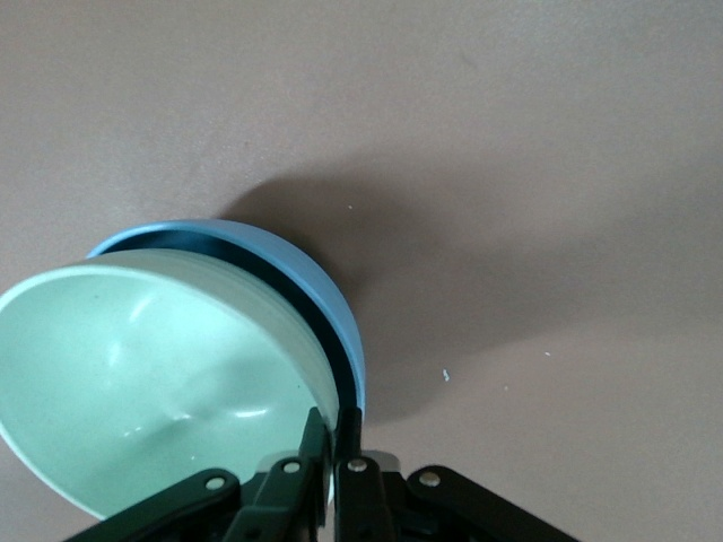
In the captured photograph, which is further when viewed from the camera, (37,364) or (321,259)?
(321,259)

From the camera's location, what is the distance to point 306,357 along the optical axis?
14.0cm

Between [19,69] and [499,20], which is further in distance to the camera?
[19,69]

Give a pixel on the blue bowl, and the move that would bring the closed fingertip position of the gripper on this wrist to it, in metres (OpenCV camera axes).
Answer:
(311, 283), offset (-0.010, -0.055, 0.004)

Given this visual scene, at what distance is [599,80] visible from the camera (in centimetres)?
15.7

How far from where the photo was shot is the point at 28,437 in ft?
0.502

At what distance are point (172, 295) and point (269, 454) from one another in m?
0.082

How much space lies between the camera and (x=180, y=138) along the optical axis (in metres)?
0.199

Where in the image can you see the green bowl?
[159,385]

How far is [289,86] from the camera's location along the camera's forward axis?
0.596 feet

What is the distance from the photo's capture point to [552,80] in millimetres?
161

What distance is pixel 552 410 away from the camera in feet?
0.692

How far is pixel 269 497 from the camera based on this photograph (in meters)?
0.100

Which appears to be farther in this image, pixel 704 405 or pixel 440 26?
pixel 704 405

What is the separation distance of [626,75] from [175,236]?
18.9 centimetres

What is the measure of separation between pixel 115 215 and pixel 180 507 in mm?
170

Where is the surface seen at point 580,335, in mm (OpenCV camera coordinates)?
(96, 28, 194)

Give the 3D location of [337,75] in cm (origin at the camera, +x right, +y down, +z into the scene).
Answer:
(-1.1, -8.0, 17.6)

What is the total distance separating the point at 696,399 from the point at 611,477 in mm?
57
